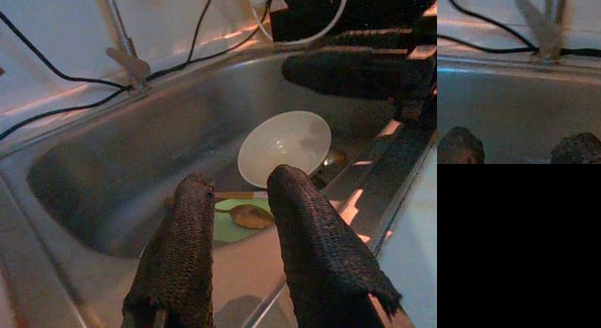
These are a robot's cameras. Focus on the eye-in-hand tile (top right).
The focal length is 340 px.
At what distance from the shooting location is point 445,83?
40.2cm

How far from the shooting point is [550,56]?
43.5 cm

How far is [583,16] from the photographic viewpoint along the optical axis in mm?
488

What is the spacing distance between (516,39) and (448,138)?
390mm

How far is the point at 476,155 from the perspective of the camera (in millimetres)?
87

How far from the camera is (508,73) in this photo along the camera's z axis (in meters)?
0.410

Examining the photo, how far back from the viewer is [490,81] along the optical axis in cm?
40.8

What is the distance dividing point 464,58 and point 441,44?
0.074 meters

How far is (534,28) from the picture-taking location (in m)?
0.408

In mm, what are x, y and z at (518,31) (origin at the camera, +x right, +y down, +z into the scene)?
(-2, -68, 476)

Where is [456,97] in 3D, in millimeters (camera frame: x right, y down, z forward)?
(-76, 19, 407)

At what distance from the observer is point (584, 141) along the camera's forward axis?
0.097m

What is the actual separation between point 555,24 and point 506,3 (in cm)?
10.5

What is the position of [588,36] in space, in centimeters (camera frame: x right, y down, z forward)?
(9.6, -6.3, 49.0)

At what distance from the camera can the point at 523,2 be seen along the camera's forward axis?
39.5 cm
